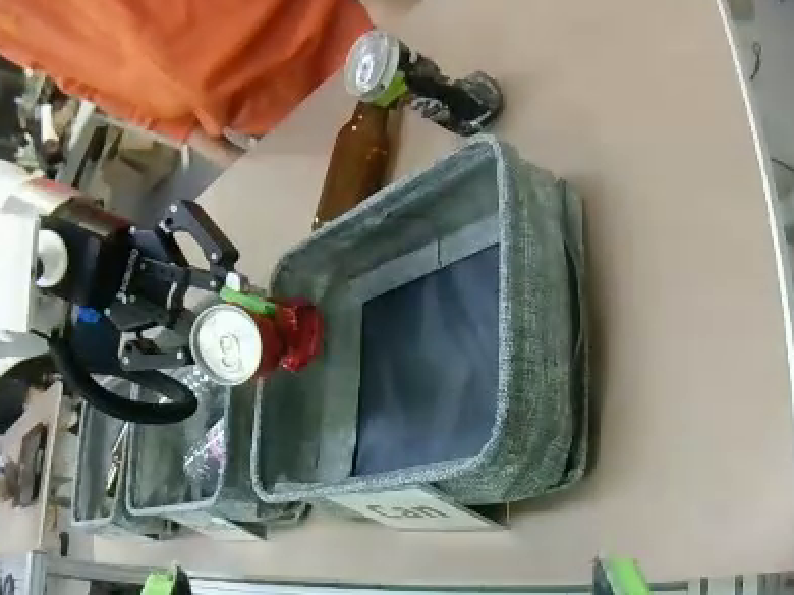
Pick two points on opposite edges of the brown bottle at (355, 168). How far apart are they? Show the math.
True span ~ 5.6 cm
Endpoints: (331, 162), (386, 176)
Apparent span = sqrt((386 - 331)**2 + (176 - 162)**2) = 57 px
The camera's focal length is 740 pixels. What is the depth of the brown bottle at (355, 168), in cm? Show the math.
Depth = focal length * true span / apparent span = 740 * 5.6 / 57 = 72.7 cm
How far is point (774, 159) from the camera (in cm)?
125.8
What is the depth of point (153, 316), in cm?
51.2
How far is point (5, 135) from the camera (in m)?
5.336
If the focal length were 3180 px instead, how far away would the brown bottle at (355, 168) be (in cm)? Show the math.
Depth = focal length * true span / apparent span = 3180 * 5.6 / 57 = 312.4 cm
